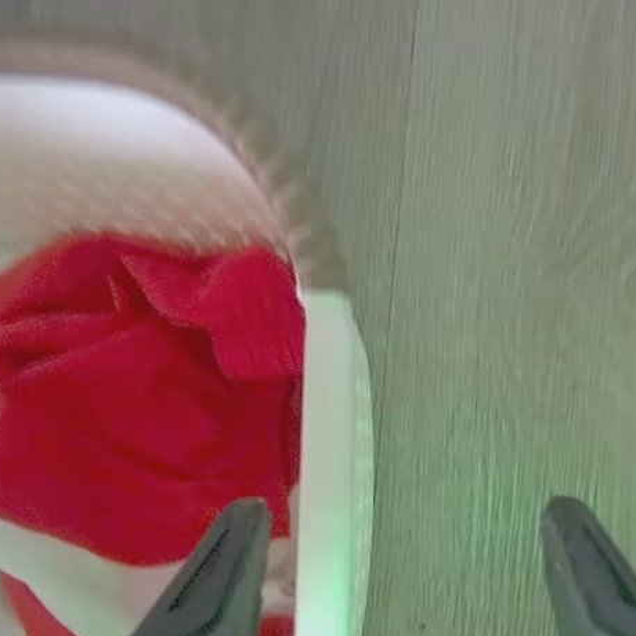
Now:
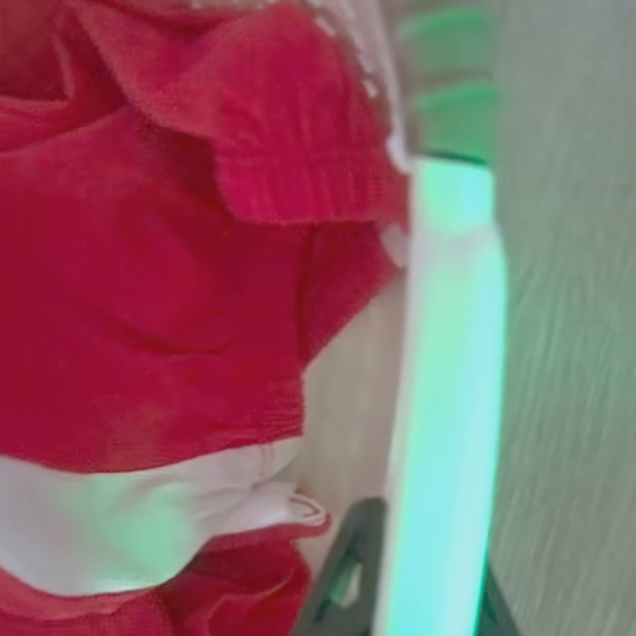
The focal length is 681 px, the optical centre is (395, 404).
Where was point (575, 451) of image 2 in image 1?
[535, 584]
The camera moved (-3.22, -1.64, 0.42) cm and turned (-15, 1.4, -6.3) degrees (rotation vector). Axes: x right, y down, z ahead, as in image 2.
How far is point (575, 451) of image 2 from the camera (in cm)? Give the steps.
Same point in image 1: (535, 584)
Lens distortion: small
With the camera's turn undone = (535, 584) rotated by (15, -1.4, 6.3) degrees = (503, 414)
Disparity in x = 503 − 575 = -72 px
Pixels from centre = 503 − 395 = 108 px
Depth = (focal length × move right − pixels from centre × move ahead) ÷ disparity = (681 × (-3.22) − 108 × 0.42) ÷ (-72) = (-2192.82 − 45.36) ÷ (-72) = -2238.18 ÷ (-72) = 31.1 cm
